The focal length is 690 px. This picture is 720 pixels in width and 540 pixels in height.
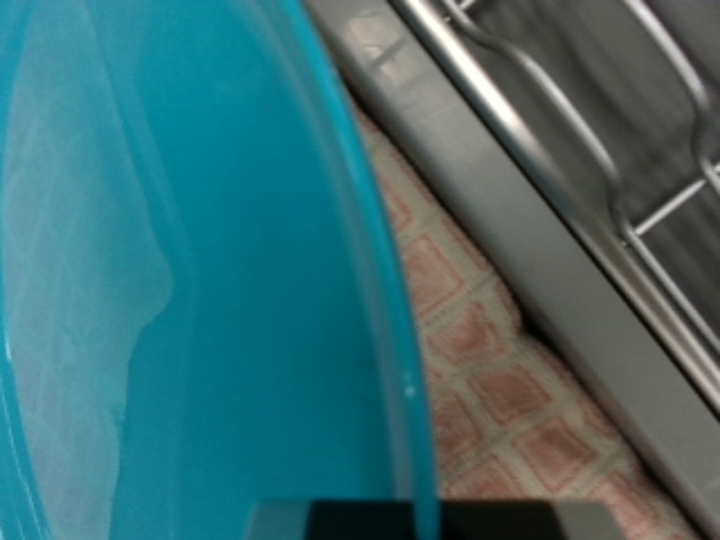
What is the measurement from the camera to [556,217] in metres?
0.155

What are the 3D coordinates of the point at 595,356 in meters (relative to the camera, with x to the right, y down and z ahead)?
(0.051, 0.020, 0.158)

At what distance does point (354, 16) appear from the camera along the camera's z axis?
0.498 feet

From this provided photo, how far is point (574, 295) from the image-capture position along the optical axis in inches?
6.17

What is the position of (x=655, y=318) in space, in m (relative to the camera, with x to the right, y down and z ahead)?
(0.064, 0.011, 0.157)

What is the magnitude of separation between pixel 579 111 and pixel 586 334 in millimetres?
107

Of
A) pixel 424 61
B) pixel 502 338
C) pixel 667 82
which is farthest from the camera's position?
pixel 667 82

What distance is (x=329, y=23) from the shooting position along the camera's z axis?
153mm

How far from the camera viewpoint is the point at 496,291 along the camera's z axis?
173mm

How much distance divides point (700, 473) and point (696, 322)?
78 mm

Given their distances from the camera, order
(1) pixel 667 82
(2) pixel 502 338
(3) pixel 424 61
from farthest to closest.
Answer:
(1) pixel 667 82 > (2) pixel 502 338 > (3) pixel 424 61

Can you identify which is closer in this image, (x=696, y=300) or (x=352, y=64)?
(x=352, y=64)

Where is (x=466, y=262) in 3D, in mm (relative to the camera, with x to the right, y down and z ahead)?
(24, -2, 170)

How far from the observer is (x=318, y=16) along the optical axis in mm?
153

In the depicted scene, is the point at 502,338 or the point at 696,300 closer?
the point at 502,338

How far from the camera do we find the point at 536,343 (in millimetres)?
181

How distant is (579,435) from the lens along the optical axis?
187mm

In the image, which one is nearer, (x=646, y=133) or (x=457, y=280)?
(x=457, y=280)

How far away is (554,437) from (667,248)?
0.092 meters

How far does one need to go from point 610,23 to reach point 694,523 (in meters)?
0.158

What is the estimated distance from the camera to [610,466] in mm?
183
